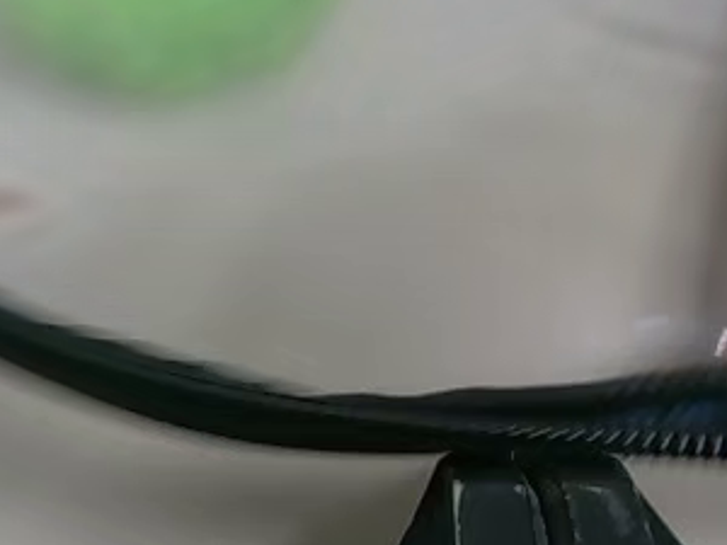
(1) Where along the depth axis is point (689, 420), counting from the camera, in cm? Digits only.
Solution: 8.5
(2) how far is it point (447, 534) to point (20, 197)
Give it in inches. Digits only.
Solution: 2.9
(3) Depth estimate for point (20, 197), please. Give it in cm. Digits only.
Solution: 11.9
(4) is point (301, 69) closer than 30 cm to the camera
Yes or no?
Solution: yes
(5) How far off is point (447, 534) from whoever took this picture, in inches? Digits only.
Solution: 2.7
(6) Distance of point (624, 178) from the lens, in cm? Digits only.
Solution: 13.0
